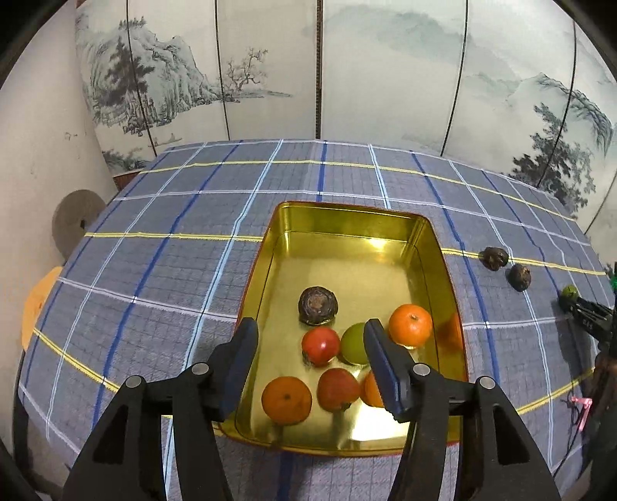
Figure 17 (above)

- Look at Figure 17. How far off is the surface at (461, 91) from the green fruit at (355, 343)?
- As the crow flies, the green fruit at (355, 343) to the surface at (461, 91) is 92.0 centimetres.
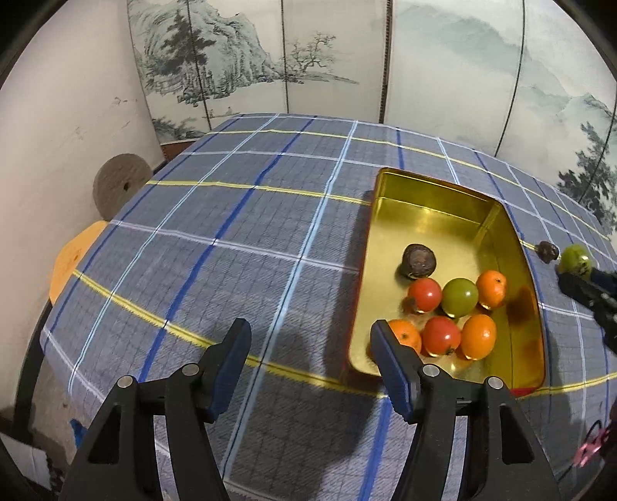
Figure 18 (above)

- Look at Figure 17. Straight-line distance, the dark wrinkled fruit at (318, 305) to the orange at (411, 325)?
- In the real scene, the dark wrinkled fruit at (318, 305) and the orange at (411, 325) are separated by 8.2 centimetres, point to point.
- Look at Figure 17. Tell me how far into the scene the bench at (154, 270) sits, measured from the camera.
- Relative to the camera, the bench at (154, 270) sits at a depth of 25.7 centimetres.
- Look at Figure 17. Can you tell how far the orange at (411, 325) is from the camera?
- The orange at (411, 325) is at a depth of 18.1 centimetres.
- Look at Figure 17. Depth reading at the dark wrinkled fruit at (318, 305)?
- The range from the camera to the dark wrinkled fruit at (318, 305) is 20.5 centimetres.
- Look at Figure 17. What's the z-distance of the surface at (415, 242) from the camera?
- The picture puts the surface at (415, 242) at a depth of 27.4 centimetres.
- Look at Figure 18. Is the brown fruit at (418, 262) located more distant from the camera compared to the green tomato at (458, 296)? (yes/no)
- yes
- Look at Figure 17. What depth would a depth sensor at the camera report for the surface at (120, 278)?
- The surface at (120, 278) appears at a camera distance of 24.7 centimetres.
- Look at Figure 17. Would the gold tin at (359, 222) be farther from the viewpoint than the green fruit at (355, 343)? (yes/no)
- yes
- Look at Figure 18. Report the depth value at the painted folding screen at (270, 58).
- The camera sees the painted folding screen at (270, 58) at a depth of 78.2 centimetres.
